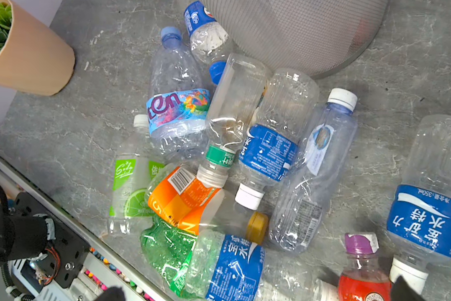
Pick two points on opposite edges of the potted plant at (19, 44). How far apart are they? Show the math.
Real span ≈ 12.1 cm
Endpoints: (8, 86), (28, 13)
Apparent span = √((28 − 8)² + (86 − 13)²) = 76 px
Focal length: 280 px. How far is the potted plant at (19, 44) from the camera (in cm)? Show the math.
Depth = focal length × real span / apparent span = 280 × 12.1 / 76 = 44.6 cm
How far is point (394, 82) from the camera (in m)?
0.352
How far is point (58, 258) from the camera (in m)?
0.454
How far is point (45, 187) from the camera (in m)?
0.514
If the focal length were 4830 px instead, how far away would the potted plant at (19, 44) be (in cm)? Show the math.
Depth = focal length × real span / apparent span = 4830 × 12.1 / 76 = 769.0 cm
